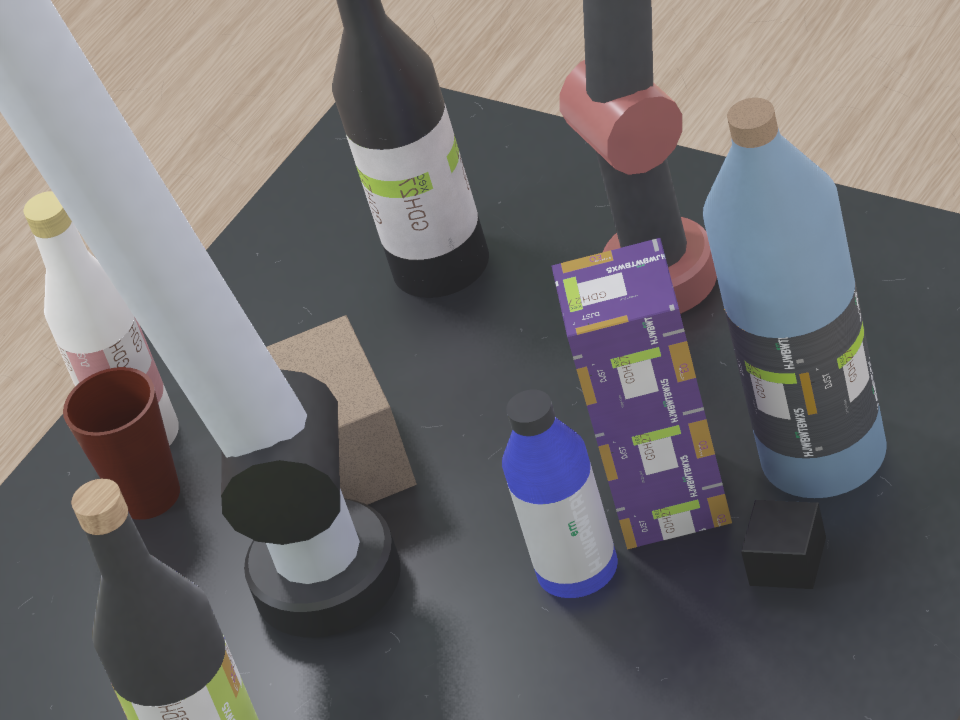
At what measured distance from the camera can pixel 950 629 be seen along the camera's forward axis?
212.7 cm

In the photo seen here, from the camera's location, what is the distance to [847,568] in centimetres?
218.4

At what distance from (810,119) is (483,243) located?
1.101 meters

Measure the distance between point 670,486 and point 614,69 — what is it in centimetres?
29.3

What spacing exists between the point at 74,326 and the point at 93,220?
0.323m

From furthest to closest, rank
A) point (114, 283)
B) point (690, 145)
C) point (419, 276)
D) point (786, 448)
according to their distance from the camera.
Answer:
point (690, 145) → point (419, 276) → point (786, 448) → point (114, 283)

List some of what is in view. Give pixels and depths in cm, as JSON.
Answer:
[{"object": "bottle", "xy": [556, 499], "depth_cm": 215.3}]

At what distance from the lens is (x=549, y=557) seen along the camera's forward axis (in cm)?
219.4

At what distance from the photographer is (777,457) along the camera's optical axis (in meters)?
2.222

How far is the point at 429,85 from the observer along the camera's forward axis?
7.721 ft

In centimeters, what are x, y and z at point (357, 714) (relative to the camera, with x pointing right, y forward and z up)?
(-8.2, 218.8, -23.7)

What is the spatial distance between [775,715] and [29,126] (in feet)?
2.001

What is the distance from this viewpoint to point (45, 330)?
353.3 cm

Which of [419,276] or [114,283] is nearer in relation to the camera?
[114,283]

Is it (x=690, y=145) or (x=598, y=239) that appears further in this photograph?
(x=690, y=145)

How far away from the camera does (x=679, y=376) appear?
84.11 inches

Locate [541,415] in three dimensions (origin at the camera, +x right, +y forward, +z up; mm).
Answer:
(40, 2123, -36)

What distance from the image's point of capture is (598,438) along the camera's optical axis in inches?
85.23
